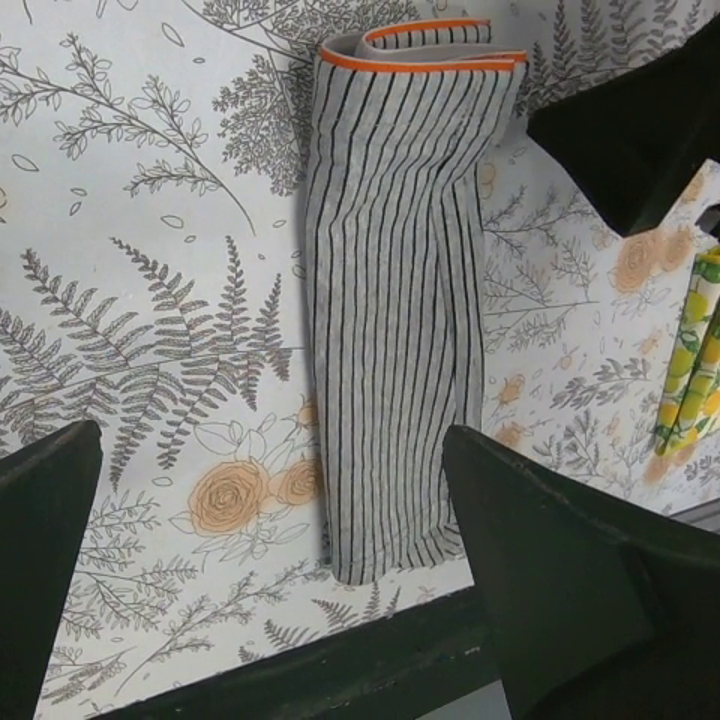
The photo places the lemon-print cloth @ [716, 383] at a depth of 0.441 m.
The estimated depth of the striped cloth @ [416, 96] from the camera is 0.203 m.
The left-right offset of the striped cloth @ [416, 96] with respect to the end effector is 0.049 m right.
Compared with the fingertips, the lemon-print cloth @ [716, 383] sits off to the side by 0.334 m right.
